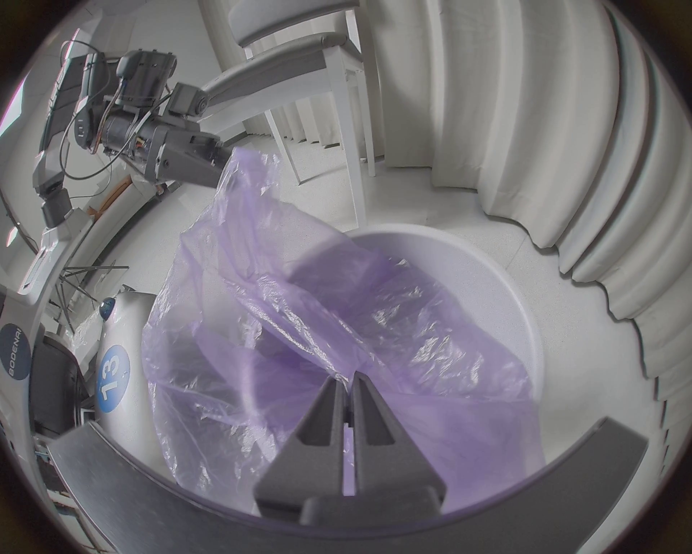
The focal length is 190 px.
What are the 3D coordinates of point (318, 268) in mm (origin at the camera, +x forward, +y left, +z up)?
(180, 27, 9)

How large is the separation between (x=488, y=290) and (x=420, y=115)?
675 mm

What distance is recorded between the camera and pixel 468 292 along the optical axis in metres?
0.159

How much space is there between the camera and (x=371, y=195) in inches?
24.34

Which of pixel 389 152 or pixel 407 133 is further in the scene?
pixel 389 152

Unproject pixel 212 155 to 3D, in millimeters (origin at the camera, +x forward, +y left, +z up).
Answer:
(166, 158, 144)

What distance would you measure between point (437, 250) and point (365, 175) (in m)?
0.669

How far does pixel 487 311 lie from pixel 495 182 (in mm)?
457

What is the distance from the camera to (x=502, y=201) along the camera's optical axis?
0.396 meters

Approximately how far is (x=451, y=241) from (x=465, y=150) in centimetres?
53.0

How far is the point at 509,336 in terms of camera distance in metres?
0.117

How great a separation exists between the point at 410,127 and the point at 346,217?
41.4 centimetres

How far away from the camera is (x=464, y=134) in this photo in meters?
0.396

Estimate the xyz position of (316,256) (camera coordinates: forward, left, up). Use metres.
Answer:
(0.177, 0.028, 0.020)

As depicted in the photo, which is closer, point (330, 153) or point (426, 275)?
point (426, 275)

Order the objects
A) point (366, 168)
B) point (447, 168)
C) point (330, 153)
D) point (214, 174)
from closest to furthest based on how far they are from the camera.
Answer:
point (214, 174), point (447, 168), point (366, 168), point (330, 153)

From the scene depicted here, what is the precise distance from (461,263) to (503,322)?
0.208ft

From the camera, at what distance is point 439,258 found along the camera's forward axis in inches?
6.45

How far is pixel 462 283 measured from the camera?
16.1 cm

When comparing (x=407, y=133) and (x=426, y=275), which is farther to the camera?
(x=407, y=133)

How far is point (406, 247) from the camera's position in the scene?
17.8cm

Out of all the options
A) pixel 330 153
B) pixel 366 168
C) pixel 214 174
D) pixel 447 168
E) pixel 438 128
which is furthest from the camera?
pixel 330 153

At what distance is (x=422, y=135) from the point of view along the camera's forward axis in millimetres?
543
